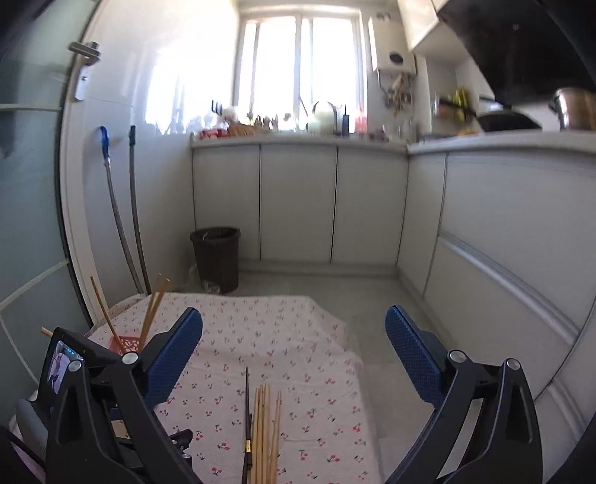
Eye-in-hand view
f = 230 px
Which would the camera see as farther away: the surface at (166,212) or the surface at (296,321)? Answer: The surface at (166,212), I'd say.
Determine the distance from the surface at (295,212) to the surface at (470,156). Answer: It comes to 90 centimeters.
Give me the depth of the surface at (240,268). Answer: Roughly 137 centimeters from the viewpoint.
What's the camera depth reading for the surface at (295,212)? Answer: It's roughly 123 centimeters from the lens.
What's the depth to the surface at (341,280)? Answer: It's roughly 130 centimeters from the lens.
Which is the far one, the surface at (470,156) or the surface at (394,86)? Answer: The surface at (394,86) sits farther back.
